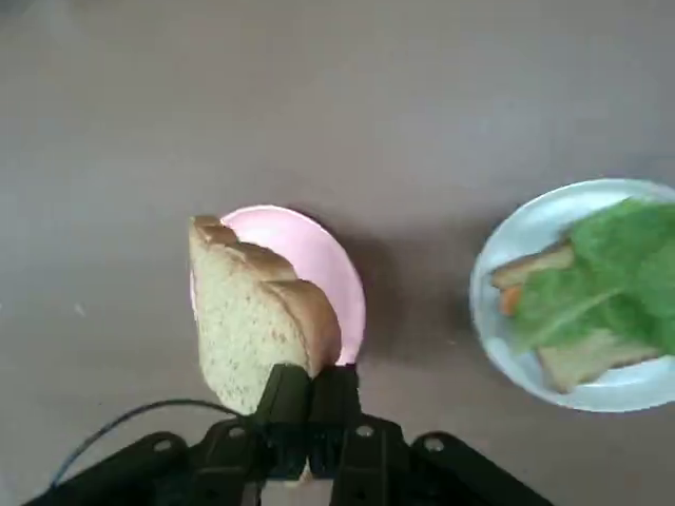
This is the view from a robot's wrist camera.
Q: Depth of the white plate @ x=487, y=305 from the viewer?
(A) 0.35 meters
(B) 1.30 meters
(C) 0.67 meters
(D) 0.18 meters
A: (A) 0.35 meters
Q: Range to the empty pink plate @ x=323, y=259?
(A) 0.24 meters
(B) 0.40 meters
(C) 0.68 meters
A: (B) 0.40 meters
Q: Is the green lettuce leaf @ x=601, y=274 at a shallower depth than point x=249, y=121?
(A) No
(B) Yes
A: (B) Yes
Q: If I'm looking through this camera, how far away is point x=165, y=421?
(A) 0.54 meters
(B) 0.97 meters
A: (A) 0.54 meters
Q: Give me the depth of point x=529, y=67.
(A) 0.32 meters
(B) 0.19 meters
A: (A) 0.32 meters
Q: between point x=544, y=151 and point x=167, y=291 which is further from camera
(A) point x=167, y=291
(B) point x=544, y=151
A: (A) point x=167, y=291
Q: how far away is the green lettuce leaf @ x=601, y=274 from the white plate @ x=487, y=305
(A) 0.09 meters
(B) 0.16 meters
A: (A) 0.09 meters
